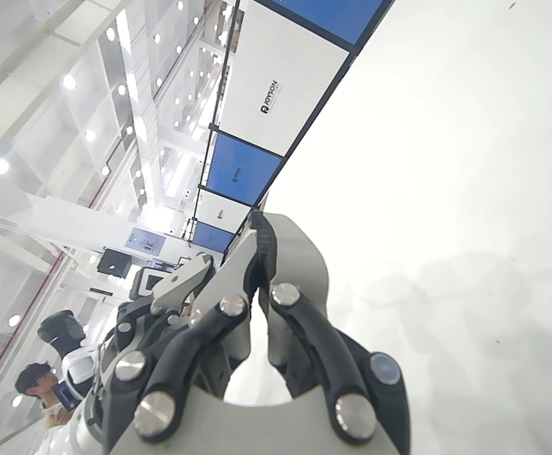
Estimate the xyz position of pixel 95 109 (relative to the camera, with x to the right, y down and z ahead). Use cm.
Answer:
(-304.7, -198.9, 442.4)

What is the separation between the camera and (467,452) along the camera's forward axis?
0.319 ft

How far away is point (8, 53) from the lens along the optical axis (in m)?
3.44

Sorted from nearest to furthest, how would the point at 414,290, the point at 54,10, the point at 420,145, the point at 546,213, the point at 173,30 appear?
the point at 546,213 < the point at 414,290 < the point at 420,145 < the point at 54,10 < the point at 173,30

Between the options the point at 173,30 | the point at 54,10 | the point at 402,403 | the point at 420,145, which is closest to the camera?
the point at 402,403

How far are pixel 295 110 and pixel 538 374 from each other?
8.737 feet

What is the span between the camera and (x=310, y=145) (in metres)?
0.48

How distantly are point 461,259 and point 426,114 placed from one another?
120mm

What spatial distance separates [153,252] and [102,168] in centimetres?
233.2

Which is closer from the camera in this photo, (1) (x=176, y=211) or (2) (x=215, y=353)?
(2) (x=215, y=353)

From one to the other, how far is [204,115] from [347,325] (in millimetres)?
6440

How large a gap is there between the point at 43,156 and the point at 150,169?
183.8cm

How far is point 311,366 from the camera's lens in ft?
0.25

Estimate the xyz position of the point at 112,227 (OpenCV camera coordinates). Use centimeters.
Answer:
(-235.2, 0.3, 372.3)

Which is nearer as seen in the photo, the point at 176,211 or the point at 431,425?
the point at 431,425

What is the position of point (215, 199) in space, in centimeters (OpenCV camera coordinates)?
(-81.2, -37.3, 350.8)

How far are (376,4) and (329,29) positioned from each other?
1.073ft

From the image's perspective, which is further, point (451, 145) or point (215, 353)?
point (451, 145)

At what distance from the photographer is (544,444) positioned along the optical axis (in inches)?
3.13

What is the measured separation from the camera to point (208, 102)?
19.235 feet

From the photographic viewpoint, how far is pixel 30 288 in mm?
4438

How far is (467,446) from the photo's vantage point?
9.8cm

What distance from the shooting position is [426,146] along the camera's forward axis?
0.597 feet
